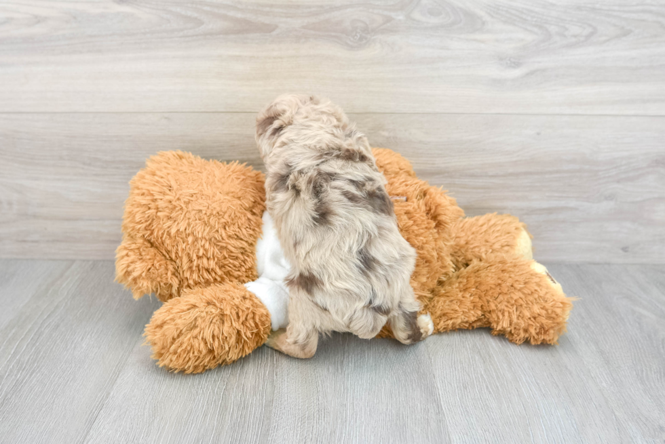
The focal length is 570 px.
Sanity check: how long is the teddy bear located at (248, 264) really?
approximately 53 cm
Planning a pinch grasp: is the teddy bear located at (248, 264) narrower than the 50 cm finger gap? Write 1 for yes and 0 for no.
1
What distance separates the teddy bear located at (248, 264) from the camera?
approximately 68 cm
